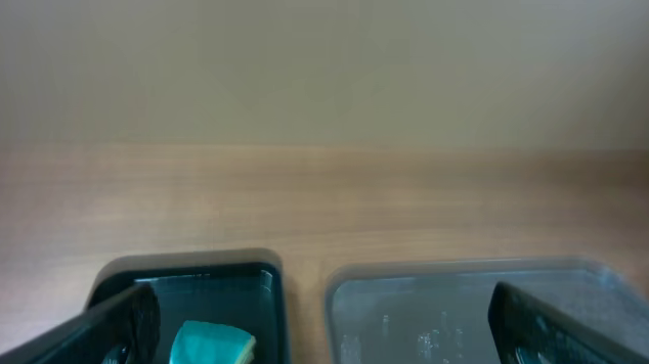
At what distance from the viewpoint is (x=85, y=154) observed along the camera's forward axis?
1.843ft

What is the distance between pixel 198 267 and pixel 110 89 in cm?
33.9

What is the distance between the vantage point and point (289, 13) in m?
0.488

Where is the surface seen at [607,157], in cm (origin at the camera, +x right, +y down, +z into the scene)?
(65.0, -5.5, 75.2)

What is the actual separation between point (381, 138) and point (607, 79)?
0.471 meters

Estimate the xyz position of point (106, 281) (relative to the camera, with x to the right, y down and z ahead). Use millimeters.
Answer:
(-224, 103, 340)

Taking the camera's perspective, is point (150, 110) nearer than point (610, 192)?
Yes

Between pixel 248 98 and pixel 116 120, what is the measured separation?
218 millimetres

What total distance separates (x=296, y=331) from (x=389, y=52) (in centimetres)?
44.5

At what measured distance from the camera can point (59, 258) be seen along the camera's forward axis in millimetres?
395

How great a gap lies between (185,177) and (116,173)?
109mm

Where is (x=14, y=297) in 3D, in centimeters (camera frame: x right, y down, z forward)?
(-32.9, 12.3, 35.1)

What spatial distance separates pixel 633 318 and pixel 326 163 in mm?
477

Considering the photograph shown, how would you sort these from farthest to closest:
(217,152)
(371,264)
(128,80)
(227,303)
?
(217,152) → (128,80) → (371,264) → (227,303)

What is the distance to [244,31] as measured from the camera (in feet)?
1.619

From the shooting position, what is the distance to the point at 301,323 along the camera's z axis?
0.358 meters

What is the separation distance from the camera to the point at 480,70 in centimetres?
59.8

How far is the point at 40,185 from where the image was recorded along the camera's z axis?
1.614ft

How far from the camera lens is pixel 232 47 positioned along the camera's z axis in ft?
1.657

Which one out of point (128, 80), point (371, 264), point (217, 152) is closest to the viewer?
point (371, 264)

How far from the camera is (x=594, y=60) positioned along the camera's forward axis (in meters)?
0.625

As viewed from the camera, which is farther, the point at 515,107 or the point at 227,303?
the point at 515,107

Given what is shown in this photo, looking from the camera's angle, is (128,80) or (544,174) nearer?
(128,80)
